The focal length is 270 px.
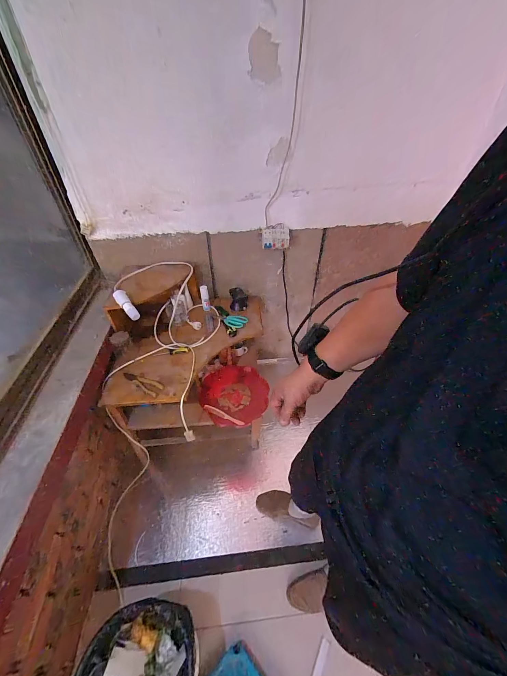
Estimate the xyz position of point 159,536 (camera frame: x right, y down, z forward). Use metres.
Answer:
(-0.352, 0.743, 1.026)

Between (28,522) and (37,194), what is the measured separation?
104.4 centimetres

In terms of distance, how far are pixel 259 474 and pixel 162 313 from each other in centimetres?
80.5

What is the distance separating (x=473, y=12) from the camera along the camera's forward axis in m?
0.737

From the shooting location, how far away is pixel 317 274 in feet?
4.224

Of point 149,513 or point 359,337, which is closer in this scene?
point 359,337

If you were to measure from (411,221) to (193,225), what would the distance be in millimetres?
891

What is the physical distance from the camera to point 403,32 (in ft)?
2.377

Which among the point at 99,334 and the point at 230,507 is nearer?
the point at 99,334

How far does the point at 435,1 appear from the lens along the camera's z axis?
0.692m

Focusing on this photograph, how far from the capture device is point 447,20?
0.724m

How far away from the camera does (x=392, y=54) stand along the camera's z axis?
76.4cm

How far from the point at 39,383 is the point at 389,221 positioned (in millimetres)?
1377

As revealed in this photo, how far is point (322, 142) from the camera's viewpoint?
0.902m

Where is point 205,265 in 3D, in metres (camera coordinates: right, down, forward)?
(-0.209, -0.316, 1.184)

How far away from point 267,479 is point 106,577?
0.647m

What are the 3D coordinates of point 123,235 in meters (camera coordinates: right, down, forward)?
(-0.504, -0.398, 1.063)

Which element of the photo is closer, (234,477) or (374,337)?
(374,337)

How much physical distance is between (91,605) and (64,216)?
51.80 inches

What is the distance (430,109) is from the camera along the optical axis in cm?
89.4

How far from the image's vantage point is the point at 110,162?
89.4 cm
